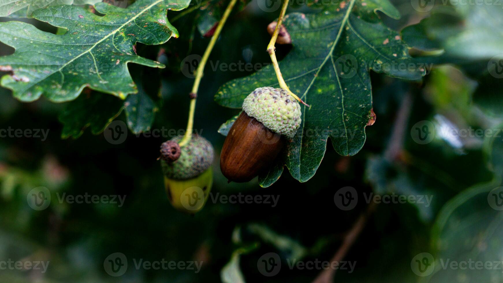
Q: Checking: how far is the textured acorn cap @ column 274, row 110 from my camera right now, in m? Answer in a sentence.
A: The distance from the camera to the textured acorn cap @ column 274, row 110 is 0.137 m.
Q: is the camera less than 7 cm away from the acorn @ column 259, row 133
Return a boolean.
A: false
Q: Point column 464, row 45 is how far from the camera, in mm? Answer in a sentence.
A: Point column 464, row 45 lies at roughly 121 mm from the camera.
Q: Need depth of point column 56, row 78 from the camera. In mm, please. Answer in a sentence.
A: The distance between the lens and point column 56, row 78 is 129 mm.
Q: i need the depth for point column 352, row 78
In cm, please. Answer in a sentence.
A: Point column 352, row 78 has a depth from the camera of 15.2 cm.
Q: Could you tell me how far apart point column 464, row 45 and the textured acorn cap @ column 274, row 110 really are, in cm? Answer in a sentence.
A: The Euclidean distance from point column 464, row 45 to the textured acorn cap @ column 274, row 110 measures 5.3 cm.
